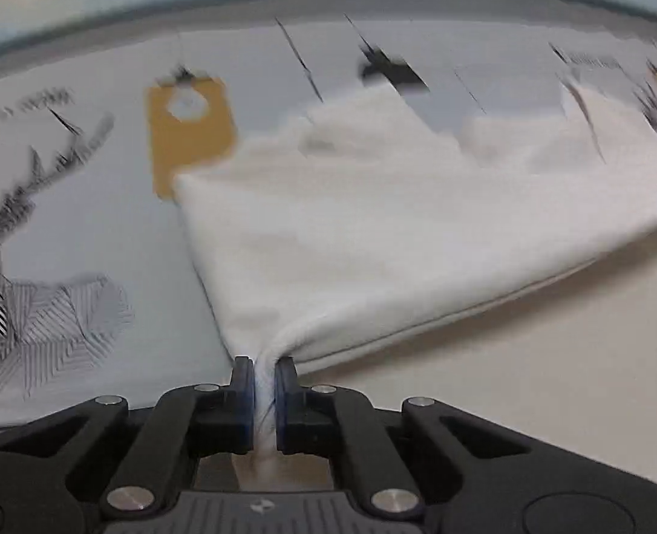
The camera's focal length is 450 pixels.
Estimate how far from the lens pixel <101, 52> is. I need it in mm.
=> ~333 mm
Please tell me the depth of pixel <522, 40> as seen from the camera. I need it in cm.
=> ~43.0 cm
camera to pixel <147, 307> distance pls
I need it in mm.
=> ~229 mm
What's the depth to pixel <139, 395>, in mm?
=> ~206 mm
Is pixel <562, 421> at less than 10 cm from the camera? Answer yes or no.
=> no
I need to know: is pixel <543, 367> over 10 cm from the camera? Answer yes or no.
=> yes
